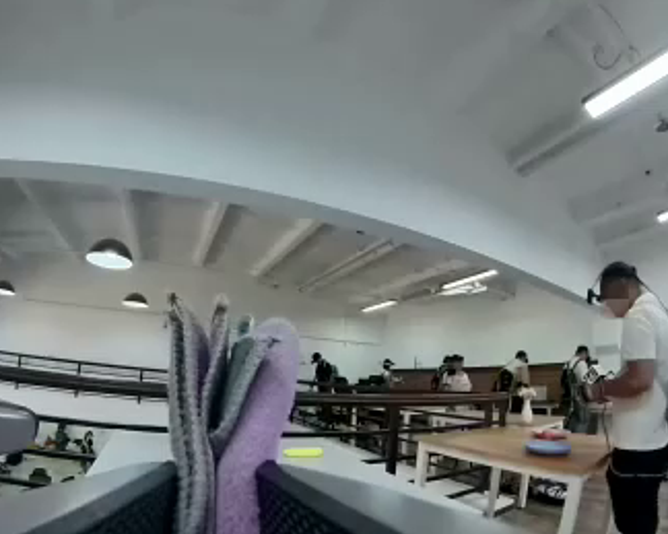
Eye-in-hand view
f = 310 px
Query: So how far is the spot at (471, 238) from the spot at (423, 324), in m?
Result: It comes to 4.275 m.
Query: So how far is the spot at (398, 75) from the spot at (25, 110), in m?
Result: It comes to 3.095 m.
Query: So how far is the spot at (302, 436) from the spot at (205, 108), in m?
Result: It comes to 2.173 m.
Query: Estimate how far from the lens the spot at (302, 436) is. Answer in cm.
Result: It's about 161.1 cm away.
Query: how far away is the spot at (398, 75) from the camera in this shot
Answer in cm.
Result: 292.0 cm, roughly.
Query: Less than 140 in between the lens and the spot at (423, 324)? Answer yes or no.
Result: no
